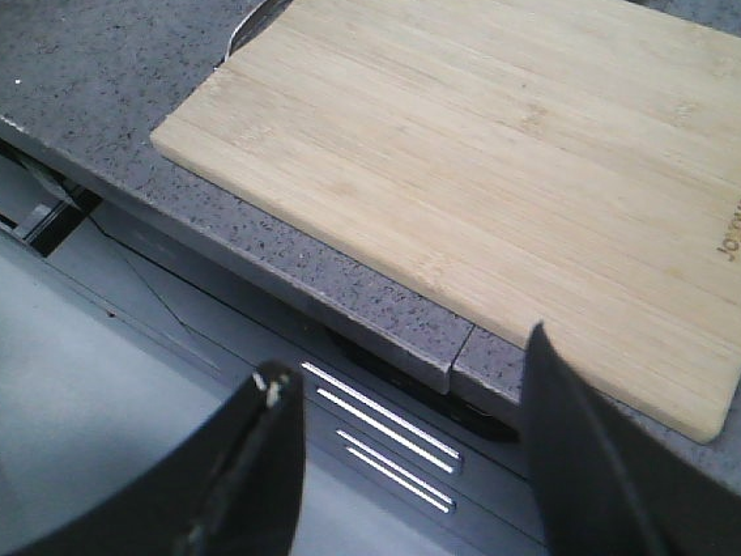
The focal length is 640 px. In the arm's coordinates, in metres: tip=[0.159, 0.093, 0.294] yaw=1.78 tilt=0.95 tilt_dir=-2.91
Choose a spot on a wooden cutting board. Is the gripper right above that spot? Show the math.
Wooden cutting board: at (533, 147)
Going straight down, the gripper lands at: (429, 546)
Offset right in the picture ≈ 0.067 m
Offset up in the picture ≈ 0.195 m
Picture right, in the arm's axes = (cos(yaw), sin(yaw)) = (cos(1.78), sin(1.78)) = (-0.208, 0.978)
Picture up, in the arm's axes = (-sin(yaw), cos(yaw)) = (-0.978, -0.208)
Move = offset right × picture right + offset up × picture up = 0.067 × (-0.208, 0.978) + 0.195 × (-0.978, -0.208) = (-0.205, 0.025) m
Goal = tip + move = (0.159, 0.093) + (-0.205, 0.025) = (-0.046, 0.118) m
Distance to move = √((-0.205)² + 0.025²) = 0.207 m
Lined up (within 0.02 m)? 0.207 ≥ 0.02, so no
